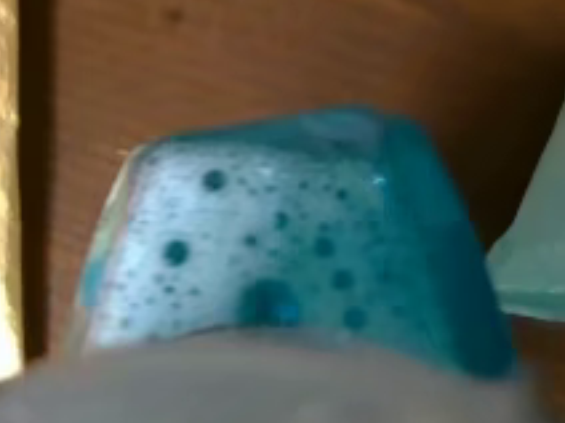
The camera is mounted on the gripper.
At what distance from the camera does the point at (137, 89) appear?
0.204 m
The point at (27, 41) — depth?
0.208 m
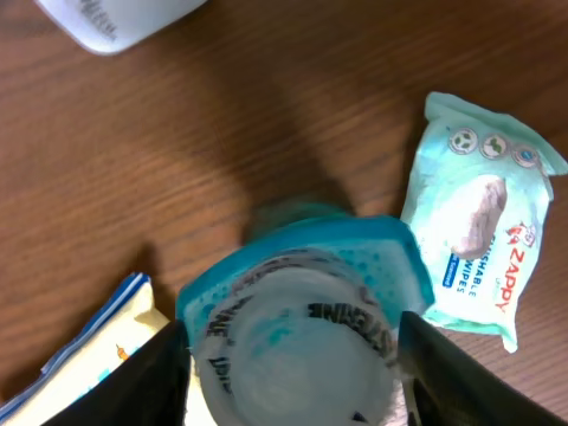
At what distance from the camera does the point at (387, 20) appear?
0.231 m
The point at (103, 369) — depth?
0.202 m
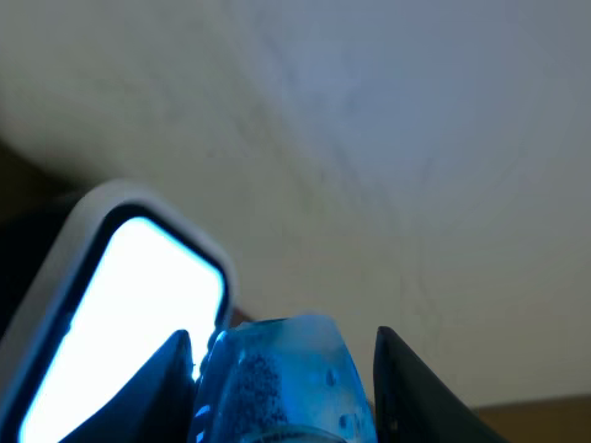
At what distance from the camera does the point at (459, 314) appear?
0.375 m
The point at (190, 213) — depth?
0.231 m
